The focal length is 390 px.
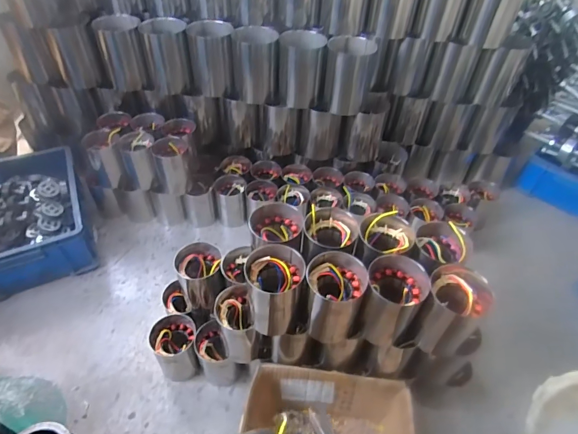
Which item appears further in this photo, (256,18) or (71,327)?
(256,18)

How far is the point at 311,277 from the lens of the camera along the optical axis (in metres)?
0.599

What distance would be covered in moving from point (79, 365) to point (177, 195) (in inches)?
17.99

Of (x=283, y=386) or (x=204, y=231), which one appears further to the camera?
(x=204, y=231)

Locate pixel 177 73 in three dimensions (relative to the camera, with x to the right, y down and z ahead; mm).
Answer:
(-296, -381, 1028)

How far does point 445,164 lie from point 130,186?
949 millimetres

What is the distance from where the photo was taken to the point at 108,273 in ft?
3.269

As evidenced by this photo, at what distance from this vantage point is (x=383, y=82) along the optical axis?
1.090m

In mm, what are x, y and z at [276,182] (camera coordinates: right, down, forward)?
(-37, -101, 1120)

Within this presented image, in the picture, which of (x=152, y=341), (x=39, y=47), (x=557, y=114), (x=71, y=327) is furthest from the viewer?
(x=557, y=114)

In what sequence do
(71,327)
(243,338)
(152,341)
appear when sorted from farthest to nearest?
(71,327), (152,341), (243,338)

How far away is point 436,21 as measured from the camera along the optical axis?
958mm

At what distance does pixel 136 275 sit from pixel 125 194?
23.6 centimetres

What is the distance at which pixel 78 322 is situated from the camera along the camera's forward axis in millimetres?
898

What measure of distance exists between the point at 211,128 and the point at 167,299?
0.533 meters

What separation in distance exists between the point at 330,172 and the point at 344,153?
71 millimetres

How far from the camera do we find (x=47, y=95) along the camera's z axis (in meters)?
1.088

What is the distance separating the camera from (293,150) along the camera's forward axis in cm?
114.7

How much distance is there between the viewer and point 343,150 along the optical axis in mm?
1115

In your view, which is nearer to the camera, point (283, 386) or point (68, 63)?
point (283, 386)

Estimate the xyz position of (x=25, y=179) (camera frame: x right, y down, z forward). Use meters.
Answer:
(-0.728, -0.105, 1.070)

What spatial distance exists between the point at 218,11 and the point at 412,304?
0.888 meters

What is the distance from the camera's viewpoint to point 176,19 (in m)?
0.992
